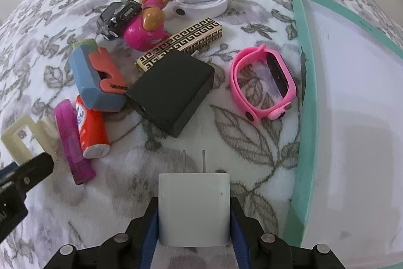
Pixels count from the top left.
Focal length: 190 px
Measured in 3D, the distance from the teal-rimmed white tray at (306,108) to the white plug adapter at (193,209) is eleven centimetres.
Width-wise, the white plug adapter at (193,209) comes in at four centimetres.
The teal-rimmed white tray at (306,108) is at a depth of twelve centimetres.
